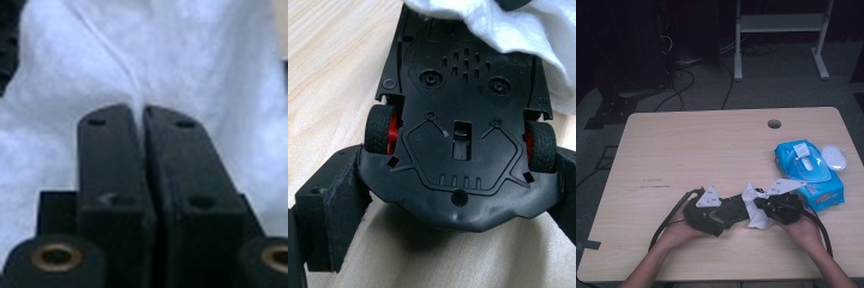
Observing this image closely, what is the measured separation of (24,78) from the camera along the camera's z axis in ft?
0.326

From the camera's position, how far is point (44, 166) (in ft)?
0.325

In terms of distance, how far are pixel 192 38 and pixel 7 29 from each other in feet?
0.186

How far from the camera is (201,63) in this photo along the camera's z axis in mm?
96

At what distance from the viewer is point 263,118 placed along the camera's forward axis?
109 millimetres

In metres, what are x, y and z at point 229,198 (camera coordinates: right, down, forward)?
(0.010, 0.006, 0.074)

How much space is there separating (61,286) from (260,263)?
0.070 feet

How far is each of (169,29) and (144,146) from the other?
0.019 meters

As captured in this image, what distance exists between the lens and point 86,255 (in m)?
0.068

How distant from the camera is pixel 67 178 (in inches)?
3.88

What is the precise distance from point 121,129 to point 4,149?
2.2 centimetres

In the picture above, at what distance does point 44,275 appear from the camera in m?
0.065

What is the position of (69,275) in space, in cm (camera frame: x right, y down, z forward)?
(-0.8, 1.4, 6.5)

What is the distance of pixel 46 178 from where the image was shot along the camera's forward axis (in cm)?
9.8

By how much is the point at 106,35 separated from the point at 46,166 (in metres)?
0.023

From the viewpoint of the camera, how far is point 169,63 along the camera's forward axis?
0.097 meters

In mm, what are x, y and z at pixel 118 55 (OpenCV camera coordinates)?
(-4, -14, 99)
